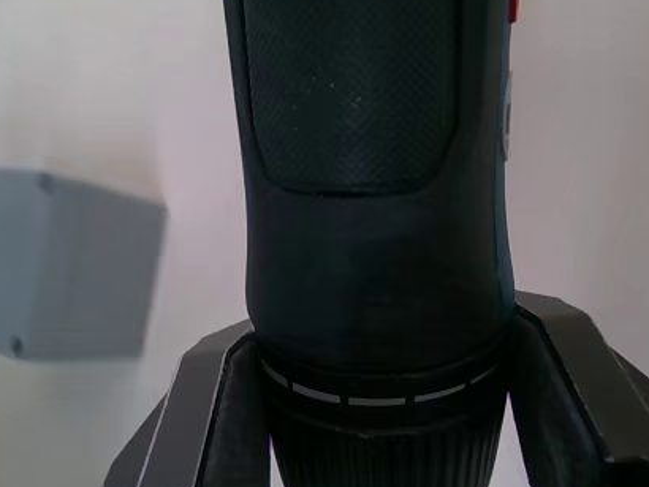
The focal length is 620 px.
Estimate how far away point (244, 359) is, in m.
0.081
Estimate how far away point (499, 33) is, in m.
0.065
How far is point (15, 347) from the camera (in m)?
0.215
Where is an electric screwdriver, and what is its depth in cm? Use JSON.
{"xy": [364, 8], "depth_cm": 6.1}
